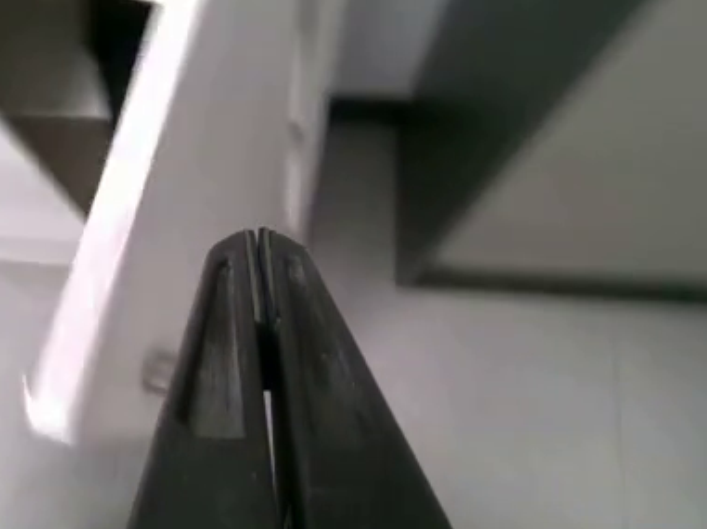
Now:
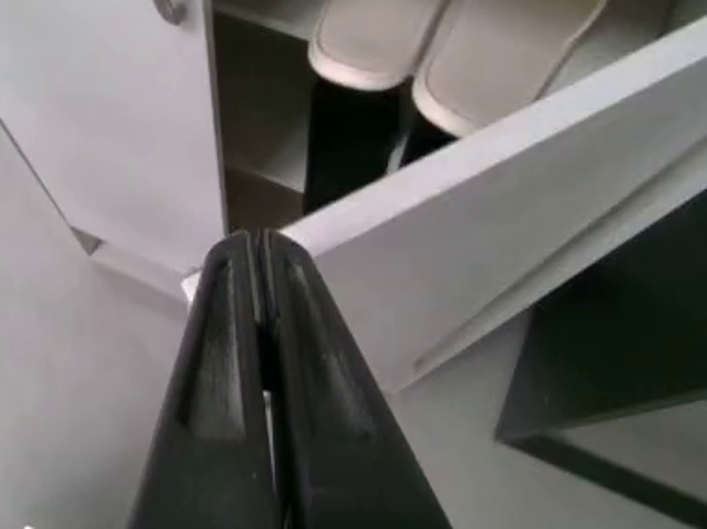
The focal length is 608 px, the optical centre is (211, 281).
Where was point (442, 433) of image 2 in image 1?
[349, 301]
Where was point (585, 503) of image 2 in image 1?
[493, 317]
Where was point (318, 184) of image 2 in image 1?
[120, 104]
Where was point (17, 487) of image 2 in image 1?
out of view
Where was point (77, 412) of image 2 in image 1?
[9, 406]
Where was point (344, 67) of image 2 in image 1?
out of view
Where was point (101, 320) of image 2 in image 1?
[1, 312]
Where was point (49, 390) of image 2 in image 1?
out of view
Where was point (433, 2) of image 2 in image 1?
out of view
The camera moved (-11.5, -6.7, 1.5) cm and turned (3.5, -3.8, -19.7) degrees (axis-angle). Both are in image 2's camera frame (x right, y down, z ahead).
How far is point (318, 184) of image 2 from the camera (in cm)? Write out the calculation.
In image 1: (120, 104)
Lens distortion: small
With the camera's turn undone = (120, 104) rotated by (-3.5, 3.8, 19.7) degrees = (218, 131)
Parallax in x = 218 - 318 = -100 px
Pixels from centre = 218 - 211 = 7 px
Depth = (focal length * move right - pixels from centre * move ahead) / parallax = (608 * (-11.5) - 7 * 1.5) / (-100) = (-6992 - 10.5) / (-100) = -7002.5 / (-100) = 70.0 cm
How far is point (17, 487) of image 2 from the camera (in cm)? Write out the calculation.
In image 1: out of view, so can't triangulate
Depth by eye ≈ 103.6 cm
